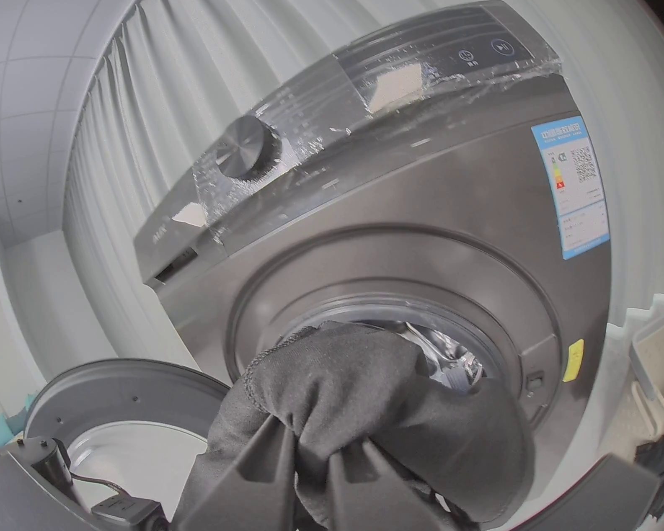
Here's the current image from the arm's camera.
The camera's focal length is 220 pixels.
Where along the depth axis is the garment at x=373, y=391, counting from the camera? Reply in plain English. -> The garment at x=373, y=391 sits 7.0 cm from the camera.
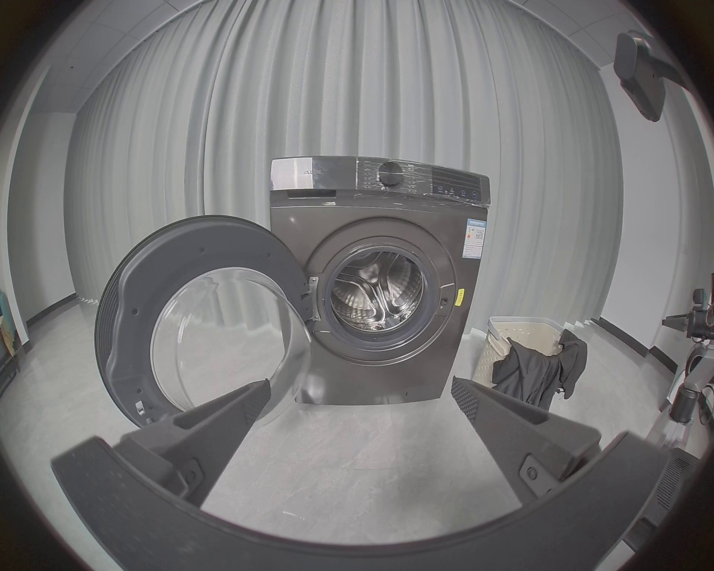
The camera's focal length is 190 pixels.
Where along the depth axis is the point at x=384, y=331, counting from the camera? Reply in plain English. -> The point at x=384, y=331 sits 64.7 cm from the camera.
